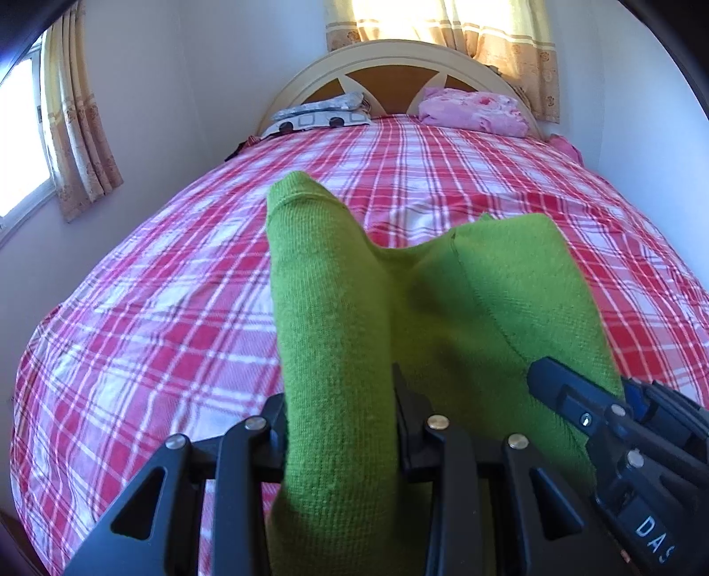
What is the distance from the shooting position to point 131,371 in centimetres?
22.3

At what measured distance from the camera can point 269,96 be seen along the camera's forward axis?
4.546 feet

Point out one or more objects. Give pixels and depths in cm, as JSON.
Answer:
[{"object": "plaid bed", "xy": [177, 310], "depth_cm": 28.8}, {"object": "green knit garment", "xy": [442, 310], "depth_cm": 14.3}]

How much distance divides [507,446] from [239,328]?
249mm

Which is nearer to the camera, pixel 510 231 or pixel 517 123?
pixel 510 231

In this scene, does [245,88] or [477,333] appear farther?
[245,88]

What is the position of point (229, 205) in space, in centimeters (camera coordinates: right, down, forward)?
(-25.0, -20.5, 51.3)

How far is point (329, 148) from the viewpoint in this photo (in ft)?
2.607

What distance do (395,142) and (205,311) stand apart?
793 millimetres

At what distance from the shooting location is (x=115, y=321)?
289 mm

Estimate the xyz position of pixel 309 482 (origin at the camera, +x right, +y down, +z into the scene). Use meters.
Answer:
(-0.010, 0.047, 0.059)

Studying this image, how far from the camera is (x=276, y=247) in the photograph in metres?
0.132

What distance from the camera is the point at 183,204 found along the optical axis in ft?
1.975

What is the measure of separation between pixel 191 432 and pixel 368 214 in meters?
0.359

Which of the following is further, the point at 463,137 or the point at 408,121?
the point at 408,121

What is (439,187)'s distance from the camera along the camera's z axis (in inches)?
18.05

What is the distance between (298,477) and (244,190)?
0.645 metres

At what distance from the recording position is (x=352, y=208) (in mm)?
408
